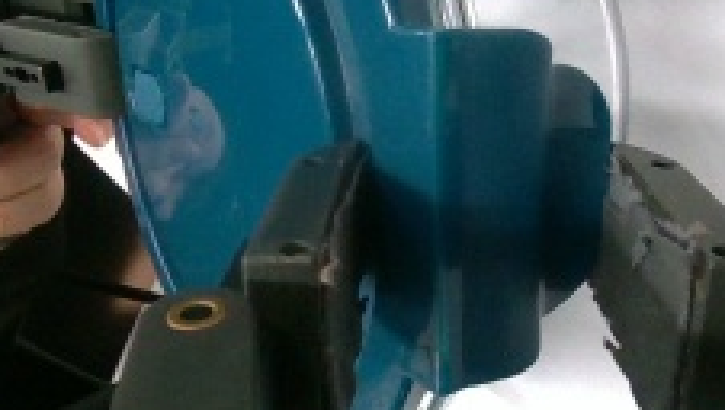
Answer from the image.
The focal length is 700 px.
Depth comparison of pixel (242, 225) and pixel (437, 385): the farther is pixel (242, 225).
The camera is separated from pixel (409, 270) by 9.4 cm.
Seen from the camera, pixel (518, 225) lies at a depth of 8.8 cm.
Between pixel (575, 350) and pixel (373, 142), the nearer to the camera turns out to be pixel (373, 142).
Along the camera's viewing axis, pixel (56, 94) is 20.0 cm out.
